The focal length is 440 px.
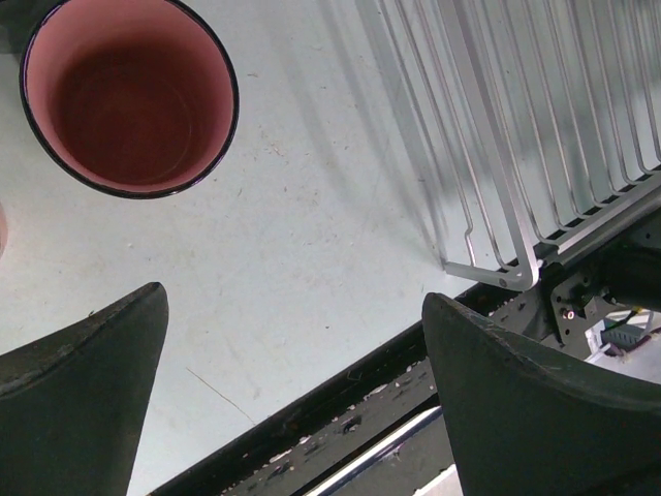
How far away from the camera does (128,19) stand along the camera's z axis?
0.20 meters

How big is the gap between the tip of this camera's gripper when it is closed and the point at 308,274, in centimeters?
20.2

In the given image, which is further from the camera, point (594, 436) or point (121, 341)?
point (121, 341)

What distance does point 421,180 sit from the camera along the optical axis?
0.39 m

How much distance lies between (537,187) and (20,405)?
0.46 meters

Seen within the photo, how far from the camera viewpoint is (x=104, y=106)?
273mm

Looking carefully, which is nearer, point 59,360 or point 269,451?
point 59,360

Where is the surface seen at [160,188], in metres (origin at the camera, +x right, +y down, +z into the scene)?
(-0.074, -0.026, 0.188)

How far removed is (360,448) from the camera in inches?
15.48

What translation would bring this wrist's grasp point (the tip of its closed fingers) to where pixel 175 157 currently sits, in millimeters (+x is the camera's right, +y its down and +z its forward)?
(-92, -79, 143)

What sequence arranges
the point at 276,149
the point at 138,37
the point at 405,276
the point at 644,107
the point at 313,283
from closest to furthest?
1. the point at 138,37
2. the point at 276,149
3. the point at 313,283
4. the point at 405,276
5. the point at 644,107

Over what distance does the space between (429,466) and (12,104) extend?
444 mm

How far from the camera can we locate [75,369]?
0.09m

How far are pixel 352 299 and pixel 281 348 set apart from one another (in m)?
0.07

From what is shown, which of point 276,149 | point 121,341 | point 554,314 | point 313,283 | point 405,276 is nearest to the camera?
point 121,341

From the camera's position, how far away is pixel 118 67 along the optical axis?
0.27 meters

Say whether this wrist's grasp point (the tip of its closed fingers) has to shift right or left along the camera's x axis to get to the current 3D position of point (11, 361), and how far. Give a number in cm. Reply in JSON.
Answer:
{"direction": "left", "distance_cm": 5.0}

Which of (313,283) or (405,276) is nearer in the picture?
(313,283)

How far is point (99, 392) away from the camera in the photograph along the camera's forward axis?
9.7 cm

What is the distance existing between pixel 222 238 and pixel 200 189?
0.04 m

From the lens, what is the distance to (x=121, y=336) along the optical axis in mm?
108

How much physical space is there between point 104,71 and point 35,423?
25.7 cm

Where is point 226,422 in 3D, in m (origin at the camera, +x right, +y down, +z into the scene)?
(-0.081, 0.135, 0.338)

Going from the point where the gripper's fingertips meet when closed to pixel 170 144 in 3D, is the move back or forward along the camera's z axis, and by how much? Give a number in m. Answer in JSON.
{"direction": "forward", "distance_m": 0.142}

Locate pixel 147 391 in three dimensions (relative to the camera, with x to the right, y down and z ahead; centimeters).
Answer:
(-5.5, 4.3, 12.8)

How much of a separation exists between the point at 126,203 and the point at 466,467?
0.846 feet

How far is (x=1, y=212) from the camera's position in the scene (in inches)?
9.59
